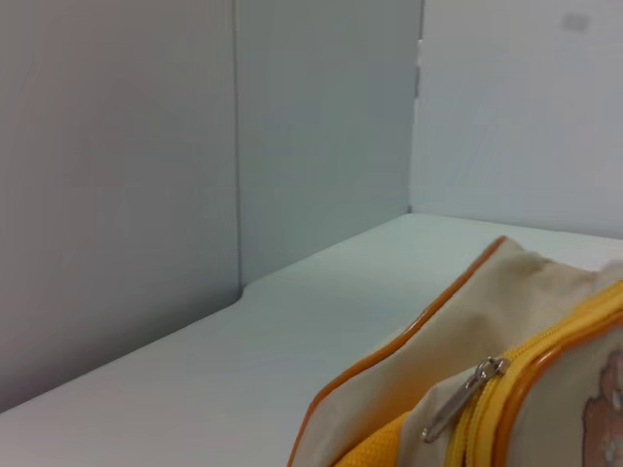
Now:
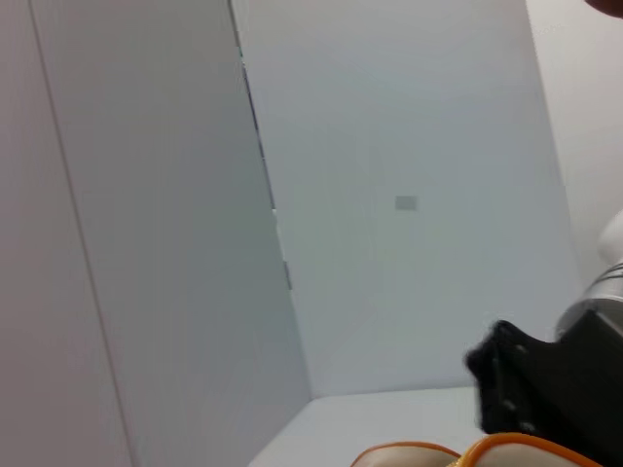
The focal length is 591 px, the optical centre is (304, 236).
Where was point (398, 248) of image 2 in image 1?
[548, 73]
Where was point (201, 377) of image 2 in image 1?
[313, 150]
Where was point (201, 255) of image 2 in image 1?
[339, 27]
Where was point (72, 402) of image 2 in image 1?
[197, 123]
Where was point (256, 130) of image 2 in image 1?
out of view
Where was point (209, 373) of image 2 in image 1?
[321, 149]
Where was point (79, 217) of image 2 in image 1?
out of view
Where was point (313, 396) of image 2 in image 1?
[411, 210]
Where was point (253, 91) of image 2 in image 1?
out of view
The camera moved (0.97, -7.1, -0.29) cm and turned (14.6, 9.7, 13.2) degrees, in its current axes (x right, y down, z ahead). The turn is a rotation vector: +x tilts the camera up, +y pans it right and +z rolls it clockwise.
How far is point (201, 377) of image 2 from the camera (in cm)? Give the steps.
Same point in image 1: (313, 150)
Lens distortion: small
Without the rotation = (313, 150) rotated by (-14.6, -9.7, -13.2) degrees = (210, 312)
Disparity in y = 312 - 377 = -65 px
Pixels from centre = 312 - 236 = 76 px
Depth = (focal length * move down - pixels from centre * move ahead) / disparity = (591 * (-7.1) - 76 * (-0.29)) / (-65) = (-4196.1 - (-22.04)) / (-65) = -4174.06 / (-65) = 64.2 cm
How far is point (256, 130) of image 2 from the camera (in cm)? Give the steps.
Same point in image 1: out of view, so can't triangulate
Estimated depth: about 89.2 cm
